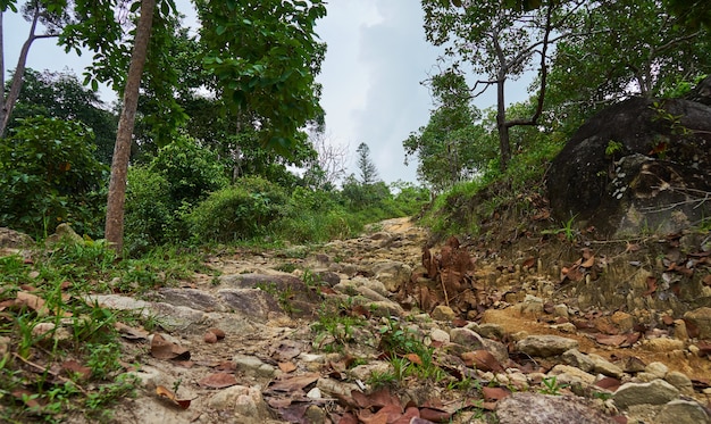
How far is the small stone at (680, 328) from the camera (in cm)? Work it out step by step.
Edges: (678, 319), (684, 341)
Real size ≈ 15.0 cm
Apparent size = √((684 - 678)² + (341 - 319)²) = 23 px
Focal length ≈ 360 px
Distance from the camera = focal length × real size / apparent size = 360 × 15.0 / 23 = 234.8 cm
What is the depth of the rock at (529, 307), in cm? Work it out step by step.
Edges: (518, 306), (543, 306)
Real size ≈ 22.6 cm
Apparent size = 543 - 518 = 25 px
Distance from the camera = focal length × real size / apparent size = 360 × 22.6 / 25 = 325.4 cm
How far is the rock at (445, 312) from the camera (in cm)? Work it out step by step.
Edges: (430, 314), (457, 318)
Real size ≈ 22.3 cm
Apparent size = √((457 - 430)² + (318 - 314)²) = 27 px
Distance from the camera = focal length × real size / apparent size = 360 × 22.3 / 27 = 297.3 cm
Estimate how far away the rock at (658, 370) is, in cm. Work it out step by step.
Edges: (644, 370), (669, 370)
Real size ≈ 12.6 cm
Apparent size = 669 - 644 = 25 px
Distance from the camera = focal length × real size / apparent size = 360 × 12.6 / 25 = 181.4 cm
